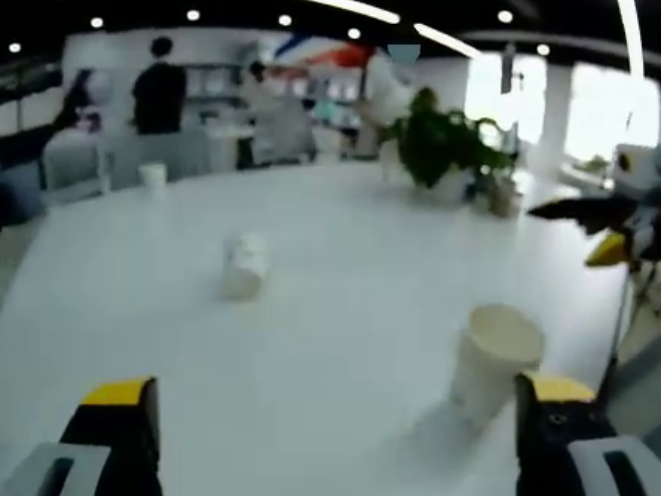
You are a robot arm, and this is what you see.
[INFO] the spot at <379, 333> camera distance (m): 0.367
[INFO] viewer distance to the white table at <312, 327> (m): 0.372
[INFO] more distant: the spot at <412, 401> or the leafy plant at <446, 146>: leafy plant at <446, 146>
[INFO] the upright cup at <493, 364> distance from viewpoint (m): 0.188
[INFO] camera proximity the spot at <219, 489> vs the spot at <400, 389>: spot at <219, 489>
